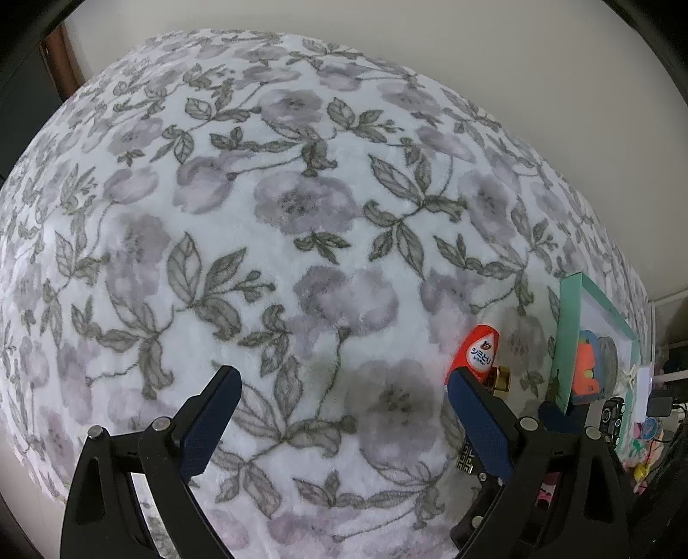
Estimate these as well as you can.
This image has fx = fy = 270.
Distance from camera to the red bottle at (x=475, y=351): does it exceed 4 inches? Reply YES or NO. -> YES.
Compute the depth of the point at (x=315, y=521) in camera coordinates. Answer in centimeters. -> Approximately 12.9 centimeters.
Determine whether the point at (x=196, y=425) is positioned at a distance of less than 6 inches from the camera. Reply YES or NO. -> YES.
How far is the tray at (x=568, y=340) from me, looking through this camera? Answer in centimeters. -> Approximately 17.9 centimeters.
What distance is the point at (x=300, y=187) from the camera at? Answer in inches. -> Approximately 7.2 inches.
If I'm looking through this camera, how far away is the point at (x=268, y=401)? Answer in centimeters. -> Approximately 14.6 centimeters.
